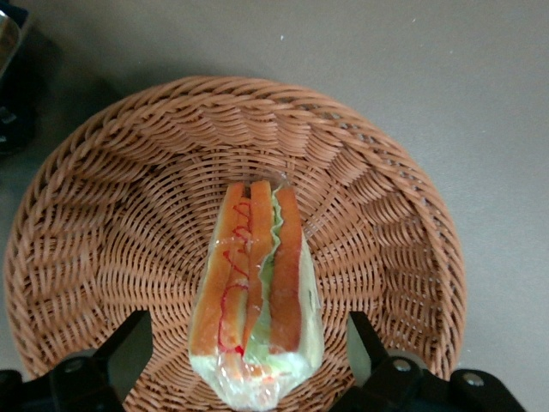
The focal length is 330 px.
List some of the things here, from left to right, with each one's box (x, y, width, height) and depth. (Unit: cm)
brown wicker basket: [4, 76, 461, 334]; 24.2 cm
wrapped hot dog sandwich: [189, 181, 134, 229]; 13.1 cm

